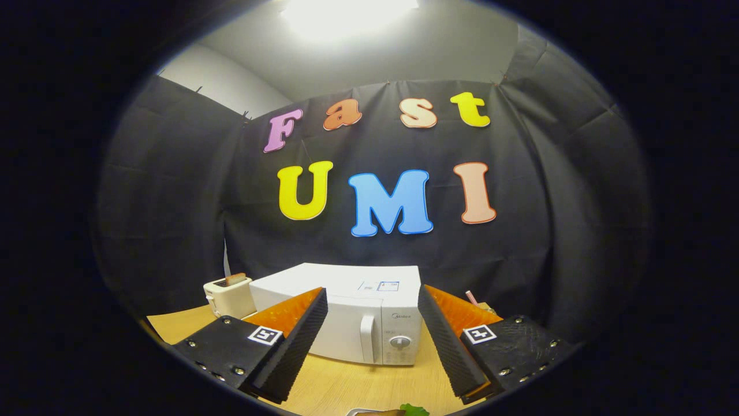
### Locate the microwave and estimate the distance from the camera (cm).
<352, 315>, 32.2 cm

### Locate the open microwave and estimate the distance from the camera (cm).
I can't spot any open microwave.

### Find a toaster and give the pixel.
<228, 294>

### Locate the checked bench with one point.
I can't see the checked bench here.

